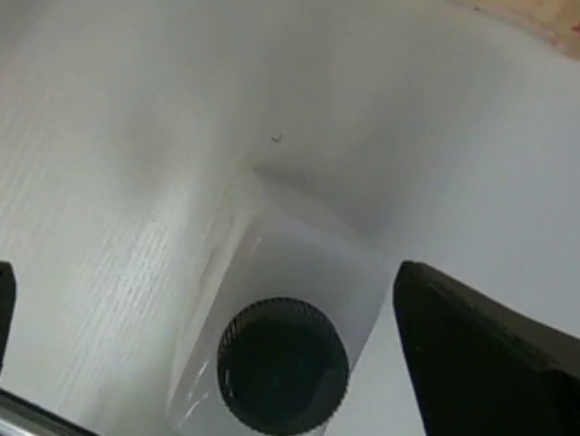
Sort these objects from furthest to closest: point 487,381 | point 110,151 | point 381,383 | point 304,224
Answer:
1. point 381,383
2. point 110,151
3. point 304,224
4. point 487,381

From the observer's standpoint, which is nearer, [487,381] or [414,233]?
[487,381]

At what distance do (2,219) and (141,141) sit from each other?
85mm

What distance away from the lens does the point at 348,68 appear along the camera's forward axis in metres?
0.348

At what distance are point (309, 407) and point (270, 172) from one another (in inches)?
7.35

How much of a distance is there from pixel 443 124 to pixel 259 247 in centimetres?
19.5

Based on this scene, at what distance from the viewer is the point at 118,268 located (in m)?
0.354

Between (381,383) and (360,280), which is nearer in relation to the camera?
(360,280)

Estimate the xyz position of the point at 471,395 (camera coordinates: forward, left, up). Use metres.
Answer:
(0.110, -0.028, -0.027)

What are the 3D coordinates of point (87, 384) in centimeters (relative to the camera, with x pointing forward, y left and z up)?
(36.3, 11.0, -9.0)

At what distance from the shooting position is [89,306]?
35.6cm

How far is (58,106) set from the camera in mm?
337

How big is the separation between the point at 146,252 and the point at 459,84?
0.183 meters

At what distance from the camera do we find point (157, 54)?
33.7 cm

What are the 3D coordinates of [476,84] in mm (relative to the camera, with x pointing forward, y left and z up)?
(356, -94, 68)

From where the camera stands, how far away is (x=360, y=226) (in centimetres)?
36.3

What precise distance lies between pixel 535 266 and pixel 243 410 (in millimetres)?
242

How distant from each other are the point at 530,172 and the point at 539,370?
0.296 m

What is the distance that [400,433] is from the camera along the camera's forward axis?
0.385m

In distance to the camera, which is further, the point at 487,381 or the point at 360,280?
the point at 360,280

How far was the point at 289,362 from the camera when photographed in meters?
0.180

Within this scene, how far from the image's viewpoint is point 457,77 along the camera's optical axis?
13.96 inches

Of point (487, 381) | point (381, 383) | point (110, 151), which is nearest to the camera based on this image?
point (487, 381)
